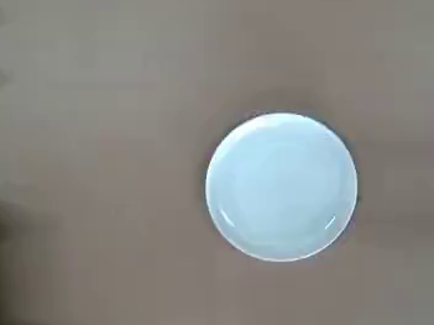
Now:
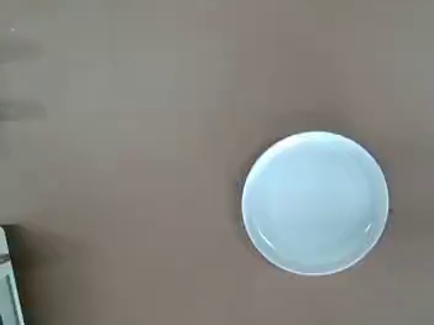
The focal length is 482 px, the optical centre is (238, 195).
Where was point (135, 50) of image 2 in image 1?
[101, 19]
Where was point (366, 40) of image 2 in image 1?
[342, 19]
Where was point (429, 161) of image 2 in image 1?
[403, 149]
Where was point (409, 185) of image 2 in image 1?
[381, 173]
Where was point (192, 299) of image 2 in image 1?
[154, 280]
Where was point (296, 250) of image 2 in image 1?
[261, 234]
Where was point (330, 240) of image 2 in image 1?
[297, 226]
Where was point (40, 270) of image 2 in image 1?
[0, 242]
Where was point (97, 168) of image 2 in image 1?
[60, 141]
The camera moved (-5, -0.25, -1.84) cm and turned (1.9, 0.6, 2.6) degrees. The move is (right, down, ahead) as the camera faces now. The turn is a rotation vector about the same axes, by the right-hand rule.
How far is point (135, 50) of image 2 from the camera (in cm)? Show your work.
In image 1: (101, 19)
Lens distortion: small
With the camera's turn undone = (101, 19) rotated by (-1.9, -0.6, -2.6) degrees = (90, 43)
Shift in x = 90 − 135 = -45 px
Pixels from centre = 90 − 238 = -148 px
Depth = (focal length × move right − pixels from centre × move ahead) / shift = (482 × (-5) − (-148) × (-1.84)) / (-45) = (-2410 − 272.32) / (-45) = -2682.32 / (-45) = 59.6 cm
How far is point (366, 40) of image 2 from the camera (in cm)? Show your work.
In image 1: (342, 19)
Lens distortion: small
With the camera's turn undone = (342, 19) rotated by (-1.9, -0.6, -2.6) degrees = (328, 33)
Shift in x = 328 − 366 = -38 px
Pixels from centre = 328 − 238 = 90 px
Depth = (focal length × move right − pixels from centre × move ahead) / shift = (482 × (-5) − 90 × (-1.84)) / (-38) = (-2410 − (-165.6)) / (-38) = -2244.4 / (-38) = 59.1 cm
